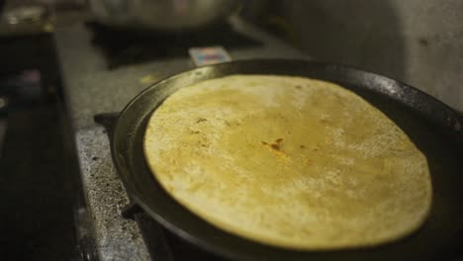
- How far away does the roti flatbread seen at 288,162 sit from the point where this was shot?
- Roughly 0.380 metres.
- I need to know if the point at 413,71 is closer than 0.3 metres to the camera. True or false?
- false
